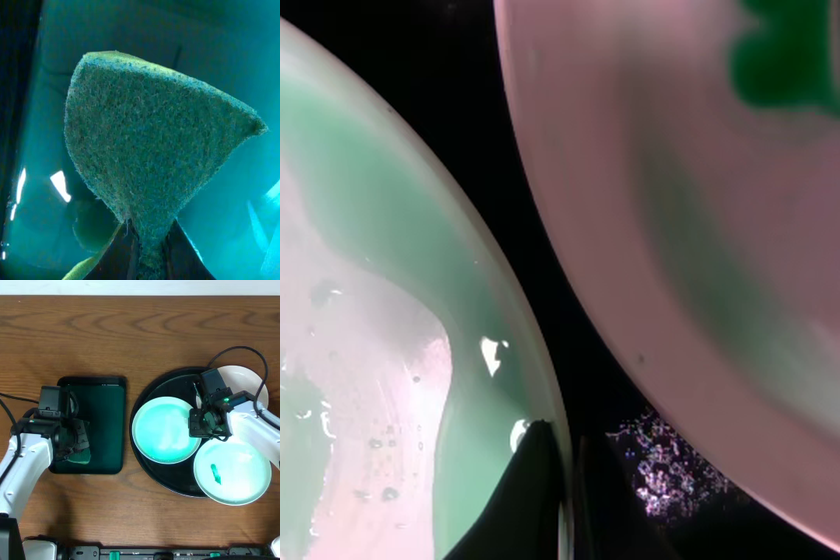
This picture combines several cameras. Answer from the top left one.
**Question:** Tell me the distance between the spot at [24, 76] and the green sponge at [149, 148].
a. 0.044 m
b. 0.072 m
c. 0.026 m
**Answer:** b

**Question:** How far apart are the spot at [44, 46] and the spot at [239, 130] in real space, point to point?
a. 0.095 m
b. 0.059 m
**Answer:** a

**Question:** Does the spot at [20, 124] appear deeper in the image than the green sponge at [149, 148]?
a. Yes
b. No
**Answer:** a

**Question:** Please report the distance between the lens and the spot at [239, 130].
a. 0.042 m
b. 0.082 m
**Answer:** b

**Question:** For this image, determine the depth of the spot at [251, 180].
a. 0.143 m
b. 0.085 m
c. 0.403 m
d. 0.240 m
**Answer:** a

